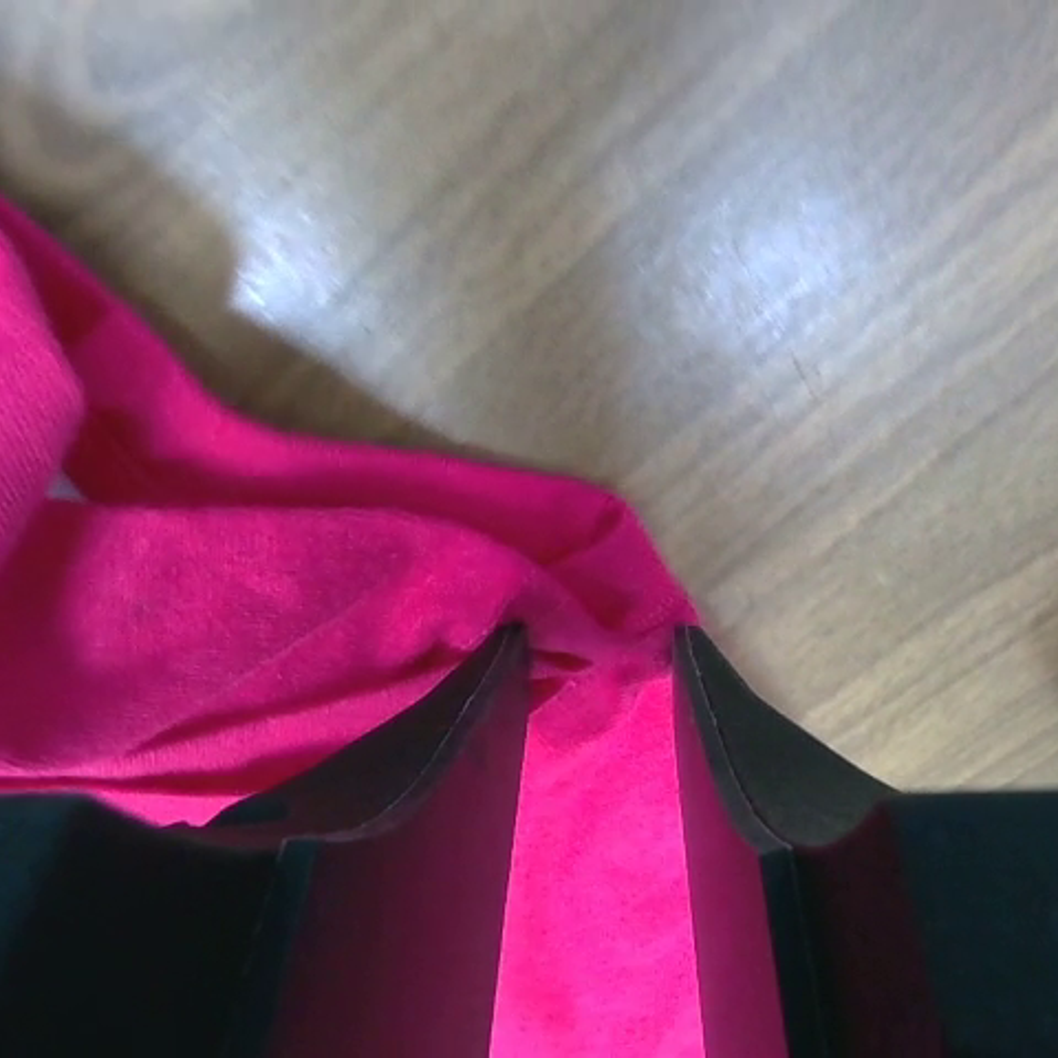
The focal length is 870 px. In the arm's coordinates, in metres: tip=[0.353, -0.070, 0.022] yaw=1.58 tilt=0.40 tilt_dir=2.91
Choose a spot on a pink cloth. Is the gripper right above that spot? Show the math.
Pink cloth: pixel (157, 644)
Going straight down, the gripper lands at: (595, 636)
Error right in the image: about -0.069 m
Error up in the image: about 0.010 m
Image right, in the arm's axes = (cos(yaw), sin(yaw)) = (cos(1.58), sin(1.58)) = (-0.009, 1.000)
Image up, in the arm's axes = (-sin(yaw), cos(yaw)) = (-1.000, -0.009)
Move = error right * image right + error up * image up = -0.069 * (-0.009, 1.000) + 0.010 * (-1.000, -0.009) = (-0.009, -0.069) m
Goal = tip + move = (0.353, -0.070) + (-0.009, -0.069) = (0.344, -0.139) m
Length of the move = sqrt((-0.009)^2 + (-0.069)^2) = 0.070 m
Lined up (within 0.02 m)? 0.070 >= 0.02, so no
